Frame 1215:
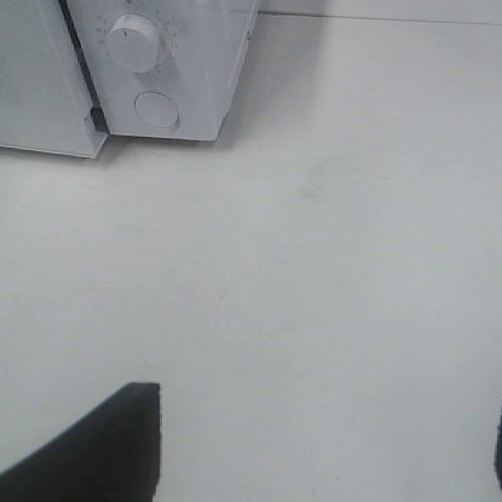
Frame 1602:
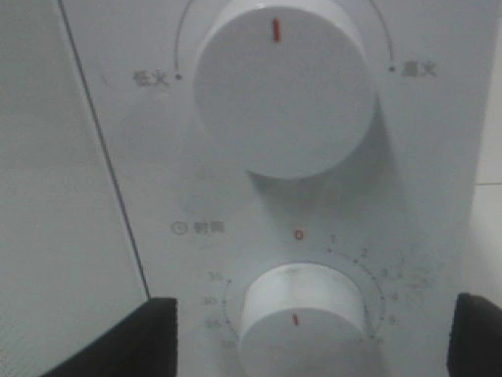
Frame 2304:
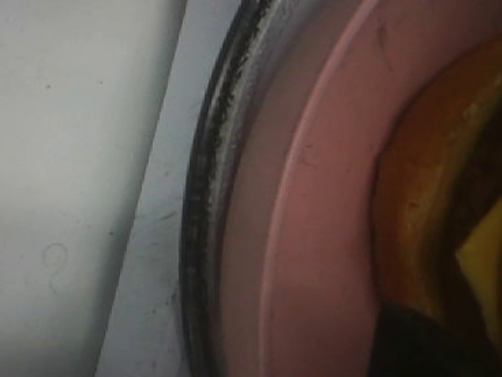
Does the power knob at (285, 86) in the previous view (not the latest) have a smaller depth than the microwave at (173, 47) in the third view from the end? yes
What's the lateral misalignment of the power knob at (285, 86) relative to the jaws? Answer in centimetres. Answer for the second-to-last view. left 0.6
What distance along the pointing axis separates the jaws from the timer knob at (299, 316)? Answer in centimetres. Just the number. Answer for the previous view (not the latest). 0.8
